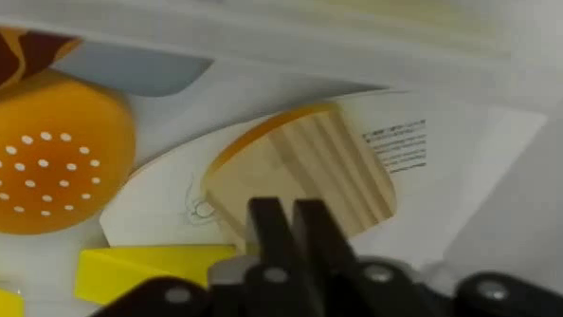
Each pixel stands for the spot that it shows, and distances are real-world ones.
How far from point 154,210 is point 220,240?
0.04 meters

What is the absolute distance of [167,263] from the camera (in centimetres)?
28.3

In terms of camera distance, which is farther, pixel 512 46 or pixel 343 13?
pixel 512 46

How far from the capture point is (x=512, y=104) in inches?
12.04

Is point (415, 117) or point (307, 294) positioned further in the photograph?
point (415, 117)

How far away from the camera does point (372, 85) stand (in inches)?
10.87

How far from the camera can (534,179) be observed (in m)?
0.34

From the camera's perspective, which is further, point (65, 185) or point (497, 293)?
point (65, 185)

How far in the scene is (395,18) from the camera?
0.25 m

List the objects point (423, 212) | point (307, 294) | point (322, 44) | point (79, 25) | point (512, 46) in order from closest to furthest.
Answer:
point (307, 294), point (79, 25), point (322, 44), point (512, 46), point (423, 212)

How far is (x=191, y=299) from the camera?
0.12 meters

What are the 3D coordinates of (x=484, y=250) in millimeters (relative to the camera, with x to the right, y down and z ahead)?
(96, 44, 356)

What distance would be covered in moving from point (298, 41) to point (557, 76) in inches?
4.65

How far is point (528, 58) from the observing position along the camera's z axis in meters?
0.29

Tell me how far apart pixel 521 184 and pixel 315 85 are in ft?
0.41

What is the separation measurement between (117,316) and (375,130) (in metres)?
0.19

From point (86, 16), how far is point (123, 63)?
0.83 inches

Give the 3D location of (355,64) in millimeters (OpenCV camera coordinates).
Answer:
(26, -34, 261)

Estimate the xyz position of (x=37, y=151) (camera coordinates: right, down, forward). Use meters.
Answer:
(-0.081, -0.002, 0.223)

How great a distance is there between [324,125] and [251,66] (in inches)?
1.40

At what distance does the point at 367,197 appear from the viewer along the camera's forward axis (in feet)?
0.92

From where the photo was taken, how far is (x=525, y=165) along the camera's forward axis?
0.33 metres

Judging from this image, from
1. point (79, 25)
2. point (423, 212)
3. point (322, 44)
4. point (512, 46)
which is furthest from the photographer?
point (423, 212)
